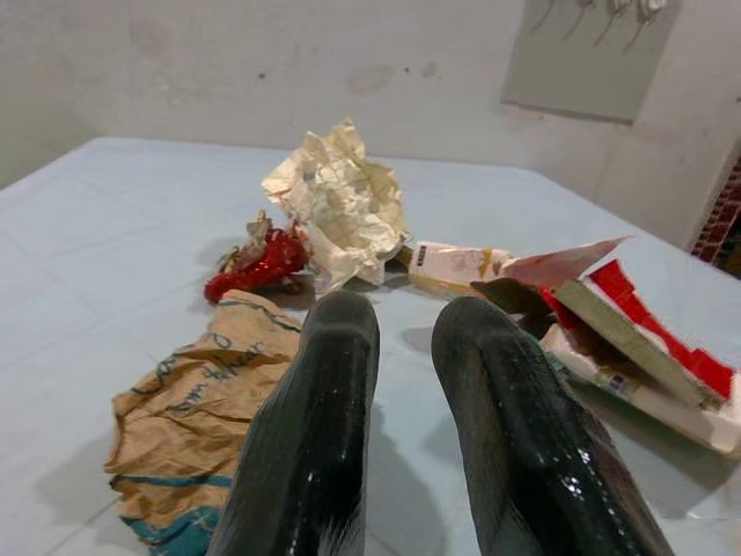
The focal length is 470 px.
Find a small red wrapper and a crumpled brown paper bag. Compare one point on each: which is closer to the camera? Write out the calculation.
Small red wrapper: at (258, 265), depth ≈ 30.8 cm
Crumpled brown paper bag: at (191, 410), depth ≈ 17.4 cm
Compare the depths: 17.4 < 30.8
Closer to the camera: crumpled brown paper bag
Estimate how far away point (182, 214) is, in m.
0.460
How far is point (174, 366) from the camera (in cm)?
18.7
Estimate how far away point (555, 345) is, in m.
0.256
